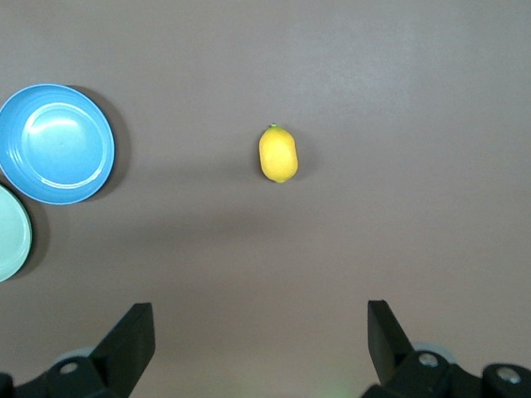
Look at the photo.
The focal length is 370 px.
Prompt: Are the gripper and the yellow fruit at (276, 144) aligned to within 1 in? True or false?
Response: false

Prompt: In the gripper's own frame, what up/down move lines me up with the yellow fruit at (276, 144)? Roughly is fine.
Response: up: 6 cm

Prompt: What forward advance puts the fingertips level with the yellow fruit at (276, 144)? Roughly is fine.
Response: about 40 cm

